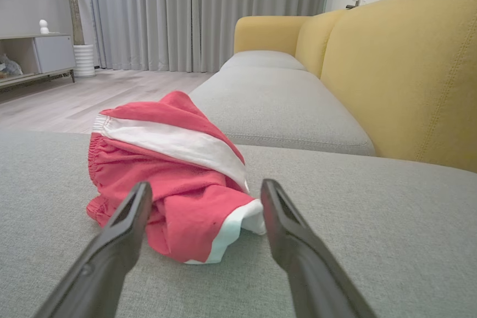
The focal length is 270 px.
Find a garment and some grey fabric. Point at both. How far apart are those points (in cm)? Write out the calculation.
Garment: pixel (159, 144), depth ≈ 23.9 cm
Grey fabric: pixel (269, 105), depth ≈ 76.5 cm
Gap across the image ≈ 27.5 cm
Depth gap = 76.5 − 23.9 = 52.6 cm
Distance = √(gap across the image² + depth gap²) = √(27.5² + 52.6²) = 59.4 cm
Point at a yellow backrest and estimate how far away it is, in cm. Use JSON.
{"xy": [437, 65], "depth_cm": 51.2}
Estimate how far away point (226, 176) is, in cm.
25.1
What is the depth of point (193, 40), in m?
3.526
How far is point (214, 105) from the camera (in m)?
0.775
